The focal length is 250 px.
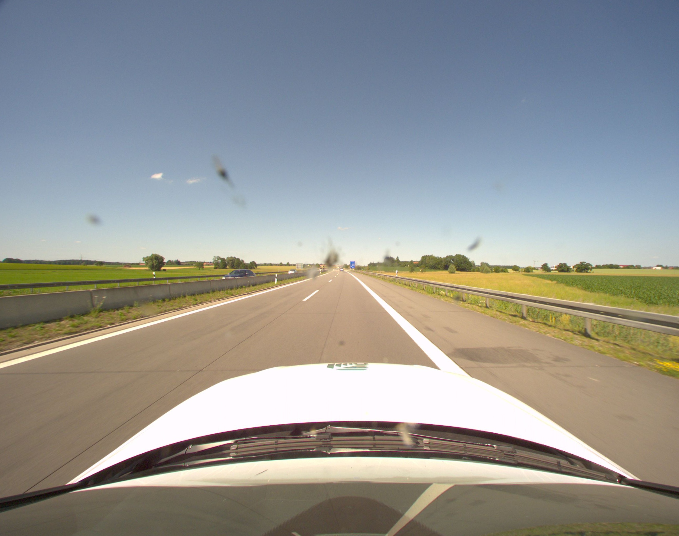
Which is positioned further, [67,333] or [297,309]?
[297,309]

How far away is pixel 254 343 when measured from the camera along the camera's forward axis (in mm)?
5225

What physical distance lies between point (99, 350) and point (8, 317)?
3.44 meters

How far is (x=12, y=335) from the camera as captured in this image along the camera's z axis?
557 centimetres

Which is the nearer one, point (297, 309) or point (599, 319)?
point (599, 319)

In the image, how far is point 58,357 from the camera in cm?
461

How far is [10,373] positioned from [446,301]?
39.3 ft

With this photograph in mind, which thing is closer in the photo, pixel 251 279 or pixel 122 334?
pixel 122 334

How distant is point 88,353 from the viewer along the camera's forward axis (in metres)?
4.80

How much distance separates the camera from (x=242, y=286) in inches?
748

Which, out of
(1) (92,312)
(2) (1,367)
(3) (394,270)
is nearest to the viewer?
(2) (1,367)

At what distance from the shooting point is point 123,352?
15.6ft

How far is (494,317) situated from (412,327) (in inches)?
117

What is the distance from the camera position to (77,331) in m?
6.43

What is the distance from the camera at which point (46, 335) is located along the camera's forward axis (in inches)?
232

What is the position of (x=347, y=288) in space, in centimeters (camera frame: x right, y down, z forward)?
(27, 165, 1938)

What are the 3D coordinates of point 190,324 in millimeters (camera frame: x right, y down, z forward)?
(-4432, 1637, 7309)

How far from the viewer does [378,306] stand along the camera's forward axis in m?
10.0

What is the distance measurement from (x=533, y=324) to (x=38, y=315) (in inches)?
508

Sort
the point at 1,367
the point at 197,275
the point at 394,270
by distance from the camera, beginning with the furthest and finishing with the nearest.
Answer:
the point at 197,275, the point at 394,270, the point at 1,367

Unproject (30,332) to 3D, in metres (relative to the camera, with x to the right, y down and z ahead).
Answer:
(-7.23, 1.50, 5.86)

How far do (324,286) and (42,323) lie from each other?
54.5 ft

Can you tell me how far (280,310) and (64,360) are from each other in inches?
227
